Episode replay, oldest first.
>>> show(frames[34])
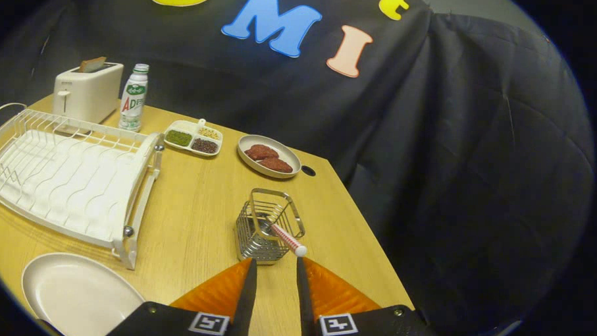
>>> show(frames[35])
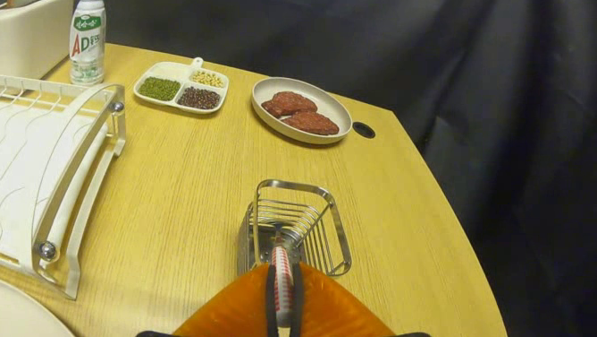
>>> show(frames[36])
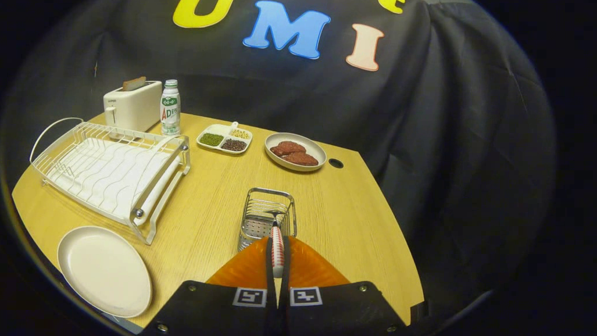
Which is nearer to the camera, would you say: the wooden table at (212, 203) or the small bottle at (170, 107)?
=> the wooden table
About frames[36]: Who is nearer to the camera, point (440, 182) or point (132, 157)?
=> point (132, 157)
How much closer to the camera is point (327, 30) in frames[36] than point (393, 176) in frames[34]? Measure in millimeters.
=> 323mm
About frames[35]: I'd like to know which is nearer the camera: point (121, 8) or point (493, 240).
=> point (121, 8)
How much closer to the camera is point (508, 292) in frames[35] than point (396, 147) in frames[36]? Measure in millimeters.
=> 271mm
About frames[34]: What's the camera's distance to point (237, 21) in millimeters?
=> 605mm
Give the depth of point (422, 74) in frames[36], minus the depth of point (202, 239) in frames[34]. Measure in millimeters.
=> 438mm
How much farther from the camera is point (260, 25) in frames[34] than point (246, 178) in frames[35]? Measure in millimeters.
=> 286mm
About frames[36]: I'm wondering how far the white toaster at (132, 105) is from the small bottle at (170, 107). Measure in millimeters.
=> 117mm
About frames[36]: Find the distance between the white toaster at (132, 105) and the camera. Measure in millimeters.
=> 331mm
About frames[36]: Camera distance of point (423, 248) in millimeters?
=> 677mm
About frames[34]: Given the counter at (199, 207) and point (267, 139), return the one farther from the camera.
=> point (267, 139)
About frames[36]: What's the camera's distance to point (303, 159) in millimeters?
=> 544mm
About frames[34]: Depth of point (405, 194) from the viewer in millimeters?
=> 908mm
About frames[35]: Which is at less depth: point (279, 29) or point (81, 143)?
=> point (81, 143)
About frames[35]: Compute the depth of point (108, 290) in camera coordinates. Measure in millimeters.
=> 187mm
